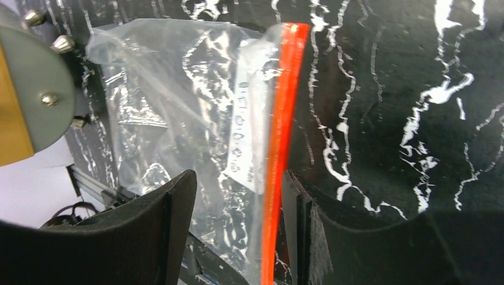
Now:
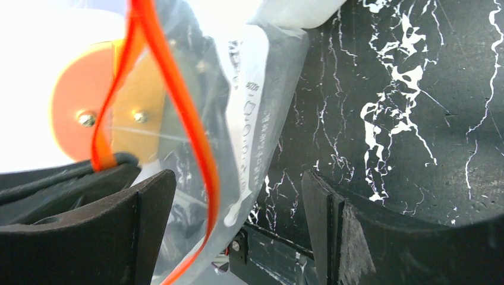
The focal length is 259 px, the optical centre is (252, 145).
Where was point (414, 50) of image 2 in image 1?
[217, 12]
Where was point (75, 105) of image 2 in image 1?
out of view
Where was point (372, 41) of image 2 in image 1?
[184, 4]
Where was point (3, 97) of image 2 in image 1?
out of view
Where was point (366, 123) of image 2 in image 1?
[199, 99]
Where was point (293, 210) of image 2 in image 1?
hidden
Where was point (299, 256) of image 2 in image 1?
hidden
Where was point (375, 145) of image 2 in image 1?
[211, 122]
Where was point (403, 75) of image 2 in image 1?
[215, 43]
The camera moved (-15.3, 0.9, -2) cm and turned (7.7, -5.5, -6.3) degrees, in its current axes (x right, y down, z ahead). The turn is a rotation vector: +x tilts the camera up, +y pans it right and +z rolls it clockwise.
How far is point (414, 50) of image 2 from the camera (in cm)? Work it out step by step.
Match in image 1: (217, 12)
Lens distortion: small
Corrected for the turn = (217, 12) rotated by (-7.7, 5.5, 6.3) degrees = (255, 52)
Disparity in x = 255 − 414 = -159 px
Pixels from centre = 255 − 252 = 3 px
Depth = (focal length × move right − pixels from centre × move ahead) / disparity = (259 × (-15.3) − 3 × (-2)) / (-159) = (-3962.7 − (-6)) / (-159) = -3956.7 / (-159) = 24.9 cm
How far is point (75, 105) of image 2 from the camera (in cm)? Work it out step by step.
Match in image 1: out of view, so can't triangulate
Depth by eye ≈ 35.2 cm
